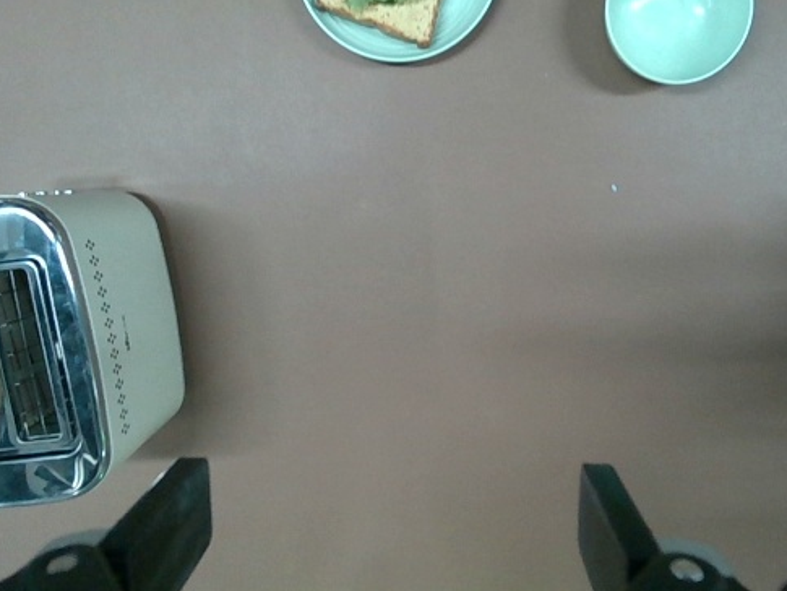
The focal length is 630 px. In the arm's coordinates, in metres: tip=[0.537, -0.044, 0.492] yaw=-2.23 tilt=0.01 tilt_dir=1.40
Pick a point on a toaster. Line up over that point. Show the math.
Toaster: pixel (60, 276)
Where the gripper would land: (431, 275)
Error right in the image ≈ -0.283 m
Error up in the image ≈ 0.025 m
Image right, in the arm's axes = (cos(yaw), sin(yaw)) = (cos(-2.23), sin(-2.23)) = (-0.612, -0.790)
Image up, in the arm's axes = (-sin(yaw), cos(yaw)) = (0.790, -0.612)
Move = error right × image right + error up × image up = -0.283 × (-0.612, -0.790) + 0.025 × (0.790, -0.612) = (0.193, 0.208) m
New position = tip + move = (0.537, -0.044) + (0.193, 0.208) = (0.730, 0.164) m
Distance to move = √(0.193² + 0.208²) = 0.284 m
Already lined up (within 0.02 m)? 0.284 ≥ 0.02, so no
